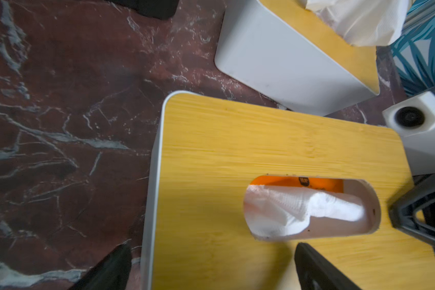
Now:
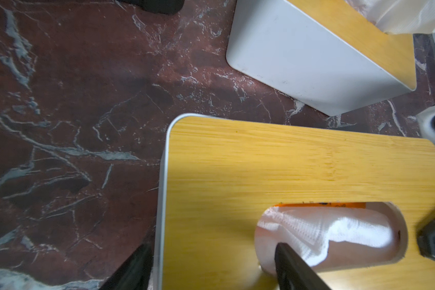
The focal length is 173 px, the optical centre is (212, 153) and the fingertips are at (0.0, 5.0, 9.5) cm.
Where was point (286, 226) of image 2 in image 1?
[272, 200]
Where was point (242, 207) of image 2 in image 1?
[233, 175]
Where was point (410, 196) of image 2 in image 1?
[380, 175]
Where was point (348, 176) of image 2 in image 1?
[326, 155]
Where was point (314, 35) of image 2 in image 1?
[291, 41]
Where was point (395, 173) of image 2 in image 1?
[366, 155]
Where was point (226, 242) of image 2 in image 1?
[218, 206]
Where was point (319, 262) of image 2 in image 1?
[302, 230]
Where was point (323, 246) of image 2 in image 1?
[306, 214]
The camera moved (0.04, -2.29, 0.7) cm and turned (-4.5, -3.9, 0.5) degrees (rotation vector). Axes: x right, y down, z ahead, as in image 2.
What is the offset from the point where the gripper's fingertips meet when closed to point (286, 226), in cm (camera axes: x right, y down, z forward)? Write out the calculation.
Same point in image 1: (272, 200)
Lens distortion: small
Corrected for the turn = (272, 200) rotated by (4.5, 3.9, -0.5) degrees = (285, 186)
Shift in y = 186 - 226 = -40 px
Pixels from centre = 186 - 153 = 33 px
Depth = (focal length * move down - pixels from centre * move ahead) / shift = (173 * (-2.29) - 33 * 0.7) / (-40) = (-396.17 - 23.1) / (-40) = -419.27 / (-40) = 10.5 cm
Right of the camera: about 4.5 cm
Down from the camera: about 4.2 cm
From the fingertips = (right, down, depth) - fingertips = (4.5, 4.2, 10.5) - (0.0, 5.0, 9.5) = (4.5, -0.8, 1.0) cm
Would closing now pinch that exact spot? maybe
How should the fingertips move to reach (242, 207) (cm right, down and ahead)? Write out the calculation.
Same point in image 1: (233, 175)
Lens distortion: small
Corrected for the turn = (233, 175) rotated by (4.5, 3.9, -0.5) degrees = (245, 161)
Shift in y = 161 - 207 = -46 px
Pixels from centre = 161 - 153 = 8 px
Depth = (focal length * move down - pixels from centre * move ahead) / shift = (173 * (-2.29) - 8 * 0.7) / (-46) = (-396.17 - 5.6) / (-46) = -401.77 / (-46) = 8.7 cm
Right of the camera = (x - centre x) * depth / focal length = (242 - 212) * 8.7 / 173 = 1.5 cm
Down from the camera = (y - centre y) * depth / focal length = (207 - 153) * 8.7 / 173 = 2.7 cm
From the fingertips = (right, down, depth) - fingertips = (1.5, 2.7, 8.7) - (0.0, 5.0, 9.5) = (1.5, -2.3, -0.8) cm
Would closing now pinch that exact spot? no
